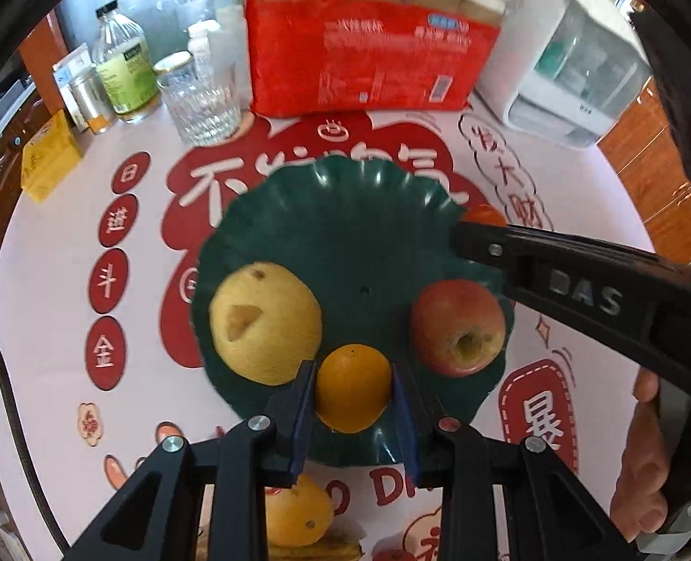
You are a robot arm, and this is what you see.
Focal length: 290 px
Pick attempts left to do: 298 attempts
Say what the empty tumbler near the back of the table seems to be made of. It seems to be made of clear glass.
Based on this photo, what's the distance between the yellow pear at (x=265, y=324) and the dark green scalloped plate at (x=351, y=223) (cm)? ~12.2 cm.
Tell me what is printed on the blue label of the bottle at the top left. The label on that bottle is green, not blue, and its print is too small to read.
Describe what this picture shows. A black gripper holds an orange fruit above a dark green scalloped plate with a pear and an apple on it, on a table with a red and white printed cover, with a red package and a bottle behind.
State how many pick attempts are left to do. There are 298 pick attempts left to do.
